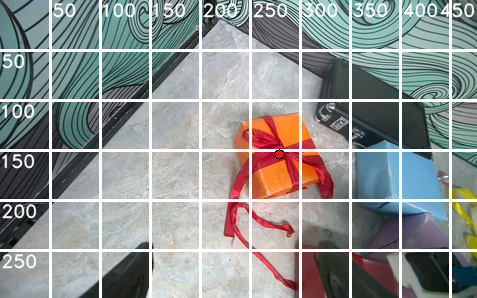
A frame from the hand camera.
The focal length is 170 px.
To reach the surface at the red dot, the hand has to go right.
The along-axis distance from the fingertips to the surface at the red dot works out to 20 centimeters.
